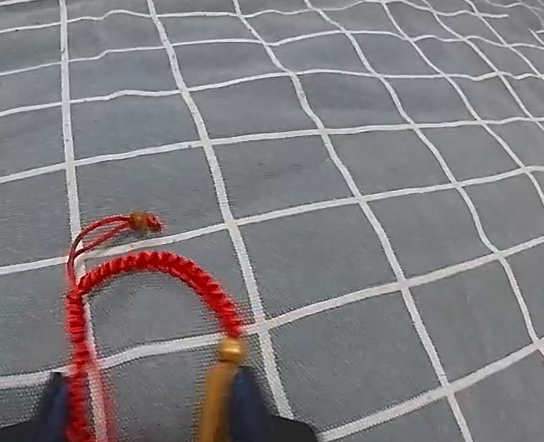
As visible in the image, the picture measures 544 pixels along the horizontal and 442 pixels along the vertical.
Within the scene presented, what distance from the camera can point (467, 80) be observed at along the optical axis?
0.854ft

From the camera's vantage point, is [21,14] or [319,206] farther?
[21,14]

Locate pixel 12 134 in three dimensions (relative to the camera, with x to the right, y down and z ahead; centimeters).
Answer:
(-9.6, -3.5, 16.7)

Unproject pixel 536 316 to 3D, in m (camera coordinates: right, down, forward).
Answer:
(0.099, 0.031, 0.161)

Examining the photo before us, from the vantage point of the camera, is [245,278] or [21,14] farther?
[21,14]

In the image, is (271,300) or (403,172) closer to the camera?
(271,300)

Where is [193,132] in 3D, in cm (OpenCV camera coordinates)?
(-2.9, -3.4, 18.4)

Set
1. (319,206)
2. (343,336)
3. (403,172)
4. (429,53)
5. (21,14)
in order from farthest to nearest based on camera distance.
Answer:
(429,53)
(21,14)
(403,172)
(319,206)
(343,336)

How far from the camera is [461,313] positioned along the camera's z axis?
0.155m

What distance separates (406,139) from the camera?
0.685 ft

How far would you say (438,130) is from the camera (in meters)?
0.220

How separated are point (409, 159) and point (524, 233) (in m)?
0.058

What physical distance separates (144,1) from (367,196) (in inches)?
6.54

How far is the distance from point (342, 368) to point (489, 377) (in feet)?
0.168

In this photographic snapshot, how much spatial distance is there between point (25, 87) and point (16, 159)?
0.046m

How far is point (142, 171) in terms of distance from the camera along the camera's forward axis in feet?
0.545

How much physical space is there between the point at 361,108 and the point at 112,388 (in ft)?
0.524

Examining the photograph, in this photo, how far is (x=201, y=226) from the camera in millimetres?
156

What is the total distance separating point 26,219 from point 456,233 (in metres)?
0.152

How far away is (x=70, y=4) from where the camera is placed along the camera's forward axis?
0.780ft

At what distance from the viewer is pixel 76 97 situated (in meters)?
0.187

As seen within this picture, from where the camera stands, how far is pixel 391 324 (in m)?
0.146

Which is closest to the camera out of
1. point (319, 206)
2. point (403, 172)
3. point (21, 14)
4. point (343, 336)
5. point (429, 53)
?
point (343, 336)
